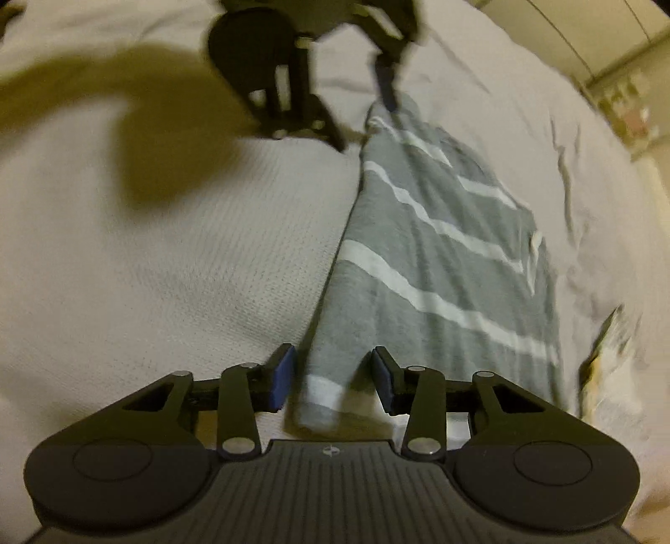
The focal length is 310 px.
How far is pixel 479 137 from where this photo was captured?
33.9 centimetres

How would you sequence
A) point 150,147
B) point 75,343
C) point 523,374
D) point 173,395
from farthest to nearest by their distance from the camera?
1. point 523,374
2. point 150,147
3. point 75,343
4. point 173,395

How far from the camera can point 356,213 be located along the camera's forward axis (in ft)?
0.668

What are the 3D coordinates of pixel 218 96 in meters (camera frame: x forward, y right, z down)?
(0.192, -0.083, -0.142)

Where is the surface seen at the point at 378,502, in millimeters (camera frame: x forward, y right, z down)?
(43, 8, 36)

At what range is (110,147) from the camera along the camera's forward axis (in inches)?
5.92

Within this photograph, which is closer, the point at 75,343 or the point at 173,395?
the point at 173,395

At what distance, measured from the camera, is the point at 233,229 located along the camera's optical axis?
0.172 meters

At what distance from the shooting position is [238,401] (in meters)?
0.077

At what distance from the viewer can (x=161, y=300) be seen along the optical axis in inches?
5.81

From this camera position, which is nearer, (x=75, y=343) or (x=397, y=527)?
(x=397, y=527)

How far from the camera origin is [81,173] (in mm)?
139

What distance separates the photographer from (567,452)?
0.149 ft

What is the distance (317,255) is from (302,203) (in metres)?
0.036

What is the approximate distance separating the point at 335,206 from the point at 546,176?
0.411 m

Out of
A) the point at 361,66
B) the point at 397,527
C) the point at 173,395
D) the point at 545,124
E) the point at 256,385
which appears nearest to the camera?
the point at 397,527

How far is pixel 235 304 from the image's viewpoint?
16.0cm

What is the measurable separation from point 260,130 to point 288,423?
0.187 m

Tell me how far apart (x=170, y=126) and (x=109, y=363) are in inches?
6.03

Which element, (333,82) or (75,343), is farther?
(333,82)

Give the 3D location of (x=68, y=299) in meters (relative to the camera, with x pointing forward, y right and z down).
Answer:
(0.125, -0.140, 0.007)

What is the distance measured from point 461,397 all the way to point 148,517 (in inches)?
3.45

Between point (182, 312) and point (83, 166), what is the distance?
0.385 feet
